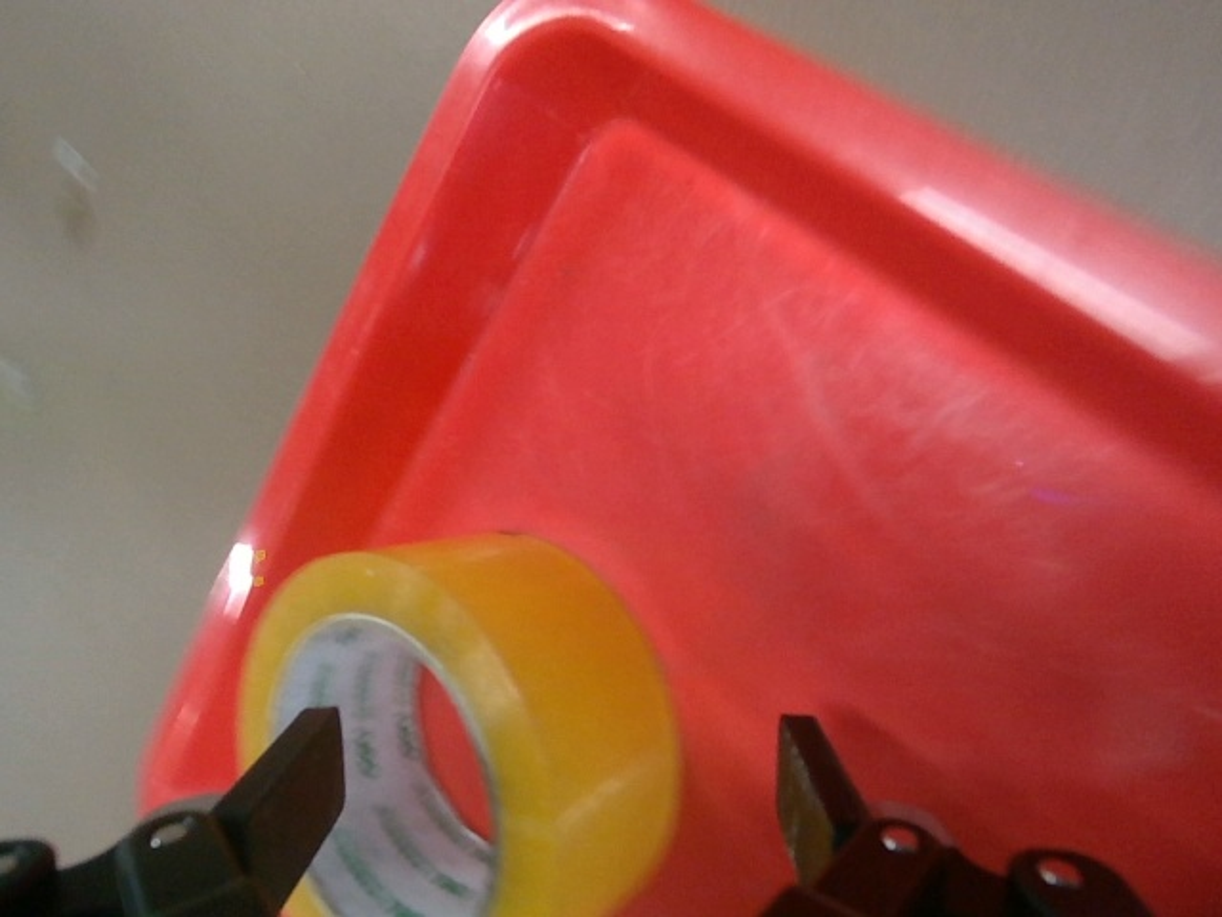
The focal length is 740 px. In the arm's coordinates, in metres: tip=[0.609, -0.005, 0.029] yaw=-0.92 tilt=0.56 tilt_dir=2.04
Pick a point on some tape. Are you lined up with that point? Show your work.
Tape: at (548, 673)
Going straight down, the gripper lands at: (567, 730)
Offset right in the picture ≈ -0.003 m
Offset up in the picture ≈ 0.013 m
Picture right, in the arm's axes = (cos(yaw), sin(yaw)) = (cos(-0.92), sin(-0.92)) = (0.606, -0.796)
Picture up, in the arm's axes = (-sin(yaw), cos(yaw)) = (0.796, 0.606)
Move = offset right · picture right + offset up · picture up = -0.003 · (0.606, -0.796) + 0.013 · (0.796, 0.606) = (0.009, 0.010) m
Target = tip + move = (0.609, -0.005) + (0.009, 0.010) = (0.618, 0.005) m
Distance to move = √(0.009² + 0.010²) = 0.013 m
Lined up (within 0.02 m)? 0.013 < 0.02, so yes
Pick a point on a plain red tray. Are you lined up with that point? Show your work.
Plain red tray: at (867, 402)
Going straight down, the gripper lands at: (567, 730)
Offset right in the picture ≈ 0.058 m
Offset up in the picture ≈ 0.071 m
Picture right, in the arm's axes = (cos(yaw), sin(yaw)) = (cos(-0.92), sin(-0.92)) = (0.606, -0.796)
Picture up, in the arm's axes = (-sin(yaw), cos(yaw)) = (0.796, 0.606)
Move = offset right · picture right + offset up · picture up = 0.058 · (0.606, -0.796) + 0.071 · (0.796, 0.606) = (0.092, -0.003) m
Target = tip + move = (0.609, -0.005) + (0.092, -0.003) = (0.701, -0.008) m
Distance to move = √(0.092² + (-0.003)²) = 0.092 m
Lined up (within 0.02 m)? 0.092 ≥ 0.02, so no
